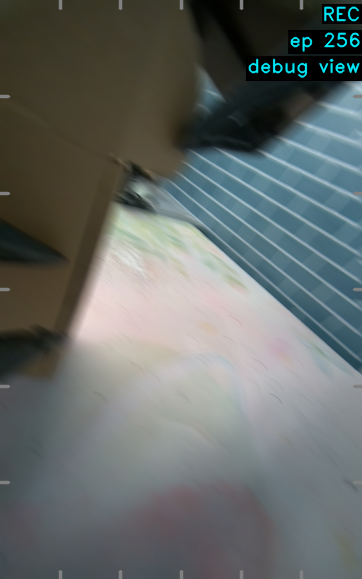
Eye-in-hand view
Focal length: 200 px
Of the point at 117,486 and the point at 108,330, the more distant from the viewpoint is the point at 108,330.
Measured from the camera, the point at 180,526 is 5.0 inches away.
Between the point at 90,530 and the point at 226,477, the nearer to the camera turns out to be the point at 90,530.
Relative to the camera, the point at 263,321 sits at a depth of 15.2 inches.
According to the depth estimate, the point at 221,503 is 5.8 inches from the camera.
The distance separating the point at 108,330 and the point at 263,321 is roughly 11.1 inches.
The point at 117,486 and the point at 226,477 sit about 3.2 inches from each other.
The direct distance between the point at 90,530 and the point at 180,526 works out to 2.1 inches.
